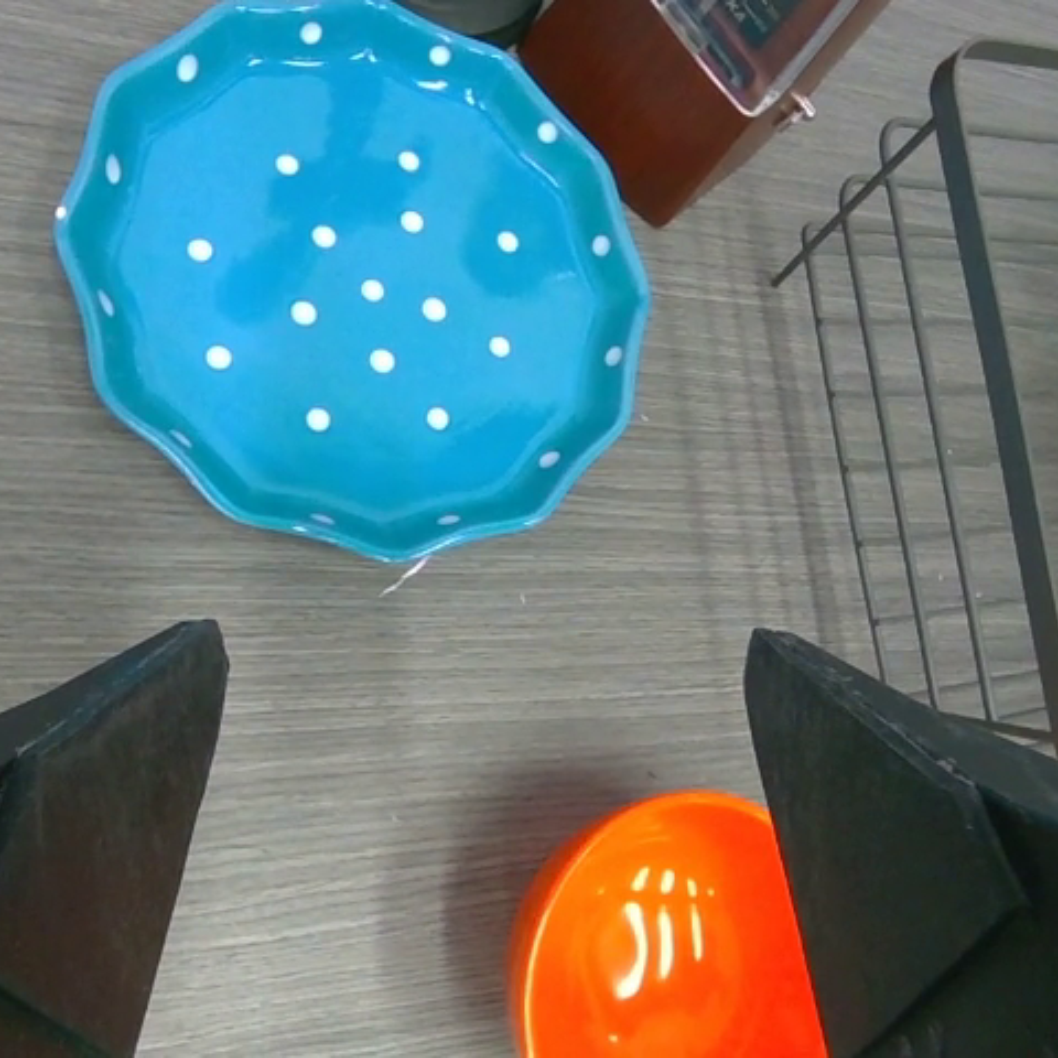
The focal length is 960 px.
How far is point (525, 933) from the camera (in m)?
0.262
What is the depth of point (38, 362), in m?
0.293
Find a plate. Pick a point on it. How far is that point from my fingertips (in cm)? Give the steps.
Where the fingertips would meet: pixel (477, 649), depth ≈ 14.9 cm
Plate: pixel (358, 276), depth ≈ 32.6 cm
Forward = object depth - fingertip depth = 32.6 - 14.9 = 17.7 cm
Right of the fingertips ≈ -4.5 cm
Down from the fingertips ≈ -10.5 cm
Distance = sqrt(forward^2 + right^2 + down^2) = sqrt(17.7^2 + (-4.5)^2 + (-10.5)^2) = 21.1 cm
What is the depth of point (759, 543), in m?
0.376
